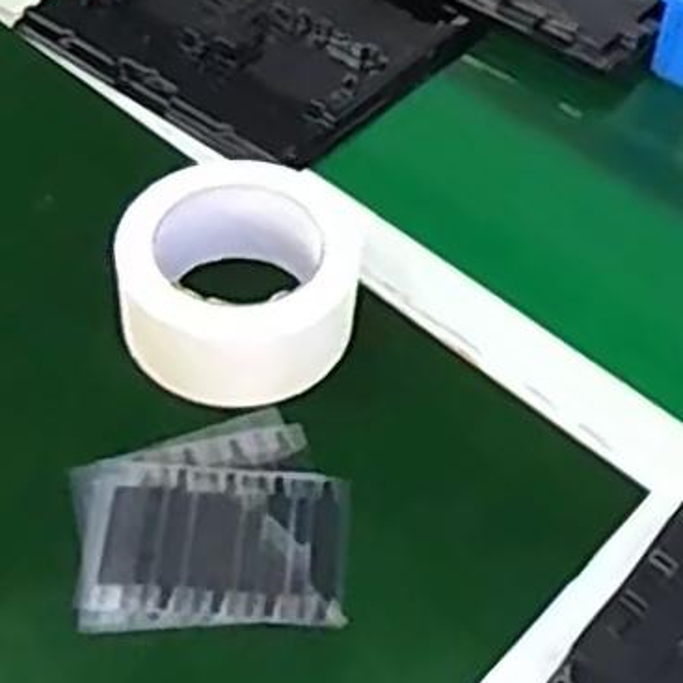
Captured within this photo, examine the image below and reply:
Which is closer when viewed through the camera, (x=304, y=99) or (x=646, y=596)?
(x=646, y=596)

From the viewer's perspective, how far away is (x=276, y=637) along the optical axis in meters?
0.47

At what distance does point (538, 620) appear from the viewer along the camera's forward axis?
0.48m

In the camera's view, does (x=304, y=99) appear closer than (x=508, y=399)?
No

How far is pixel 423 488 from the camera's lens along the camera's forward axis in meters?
0.52

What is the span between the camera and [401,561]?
497 millimetres

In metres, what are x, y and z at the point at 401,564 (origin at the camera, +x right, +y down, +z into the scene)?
(0.025, 0.094, 0.497)

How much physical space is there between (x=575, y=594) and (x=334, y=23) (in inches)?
15.85

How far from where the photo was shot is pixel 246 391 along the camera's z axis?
1.751ft

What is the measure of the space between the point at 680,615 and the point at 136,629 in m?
0.22

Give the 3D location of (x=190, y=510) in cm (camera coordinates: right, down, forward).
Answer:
(-6.5, 7.3, 50.8)

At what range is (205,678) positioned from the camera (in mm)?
461

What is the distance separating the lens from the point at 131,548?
493 millimetres

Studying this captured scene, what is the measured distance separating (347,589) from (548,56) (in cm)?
39.3

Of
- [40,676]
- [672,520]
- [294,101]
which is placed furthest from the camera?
[294,101]

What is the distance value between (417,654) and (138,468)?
0.15 metres

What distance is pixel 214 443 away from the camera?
528 millimetres

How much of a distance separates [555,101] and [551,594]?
1.193 feet

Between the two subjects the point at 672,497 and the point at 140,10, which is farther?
the point at 140,10

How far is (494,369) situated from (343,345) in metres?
0.07

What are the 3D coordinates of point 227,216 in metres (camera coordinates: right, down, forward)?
(-0.057, -0.063, 0.578)

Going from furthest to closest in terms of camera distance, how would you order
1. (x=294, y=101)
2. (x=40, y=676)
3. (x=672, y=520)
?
(x=294, y=101) → (x=672, y=520) → (x=40, y=676)

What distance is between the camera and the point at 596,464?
533 millimetres
